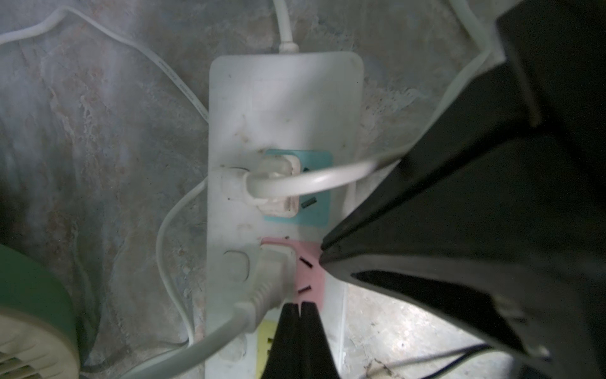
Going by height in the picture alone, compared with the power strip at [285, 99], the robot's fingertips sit lower.
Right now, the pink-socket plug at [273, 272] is 0.020 m from the gripper tips.
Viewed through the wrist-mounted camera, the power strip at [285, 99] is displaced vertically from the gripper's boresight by 0.079 m up.
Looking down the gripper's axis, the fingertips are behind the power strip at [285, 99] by 0.052 m.
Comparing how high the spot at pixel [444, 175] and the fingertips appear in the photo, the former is higher.
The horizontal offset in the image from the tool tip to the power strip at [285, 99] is 0.007 m left.
